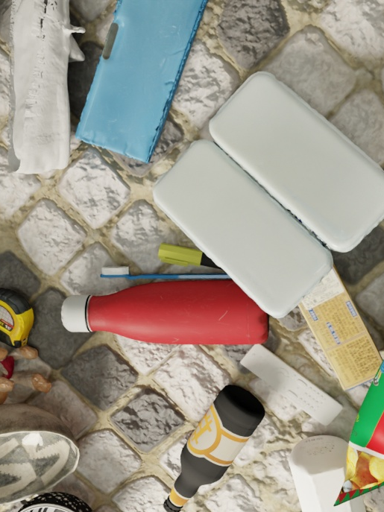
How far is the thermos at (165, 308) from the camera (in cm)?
78.4
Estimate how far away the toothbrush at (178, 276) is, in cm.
79.1
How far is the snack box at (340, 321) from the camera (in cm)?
76.0
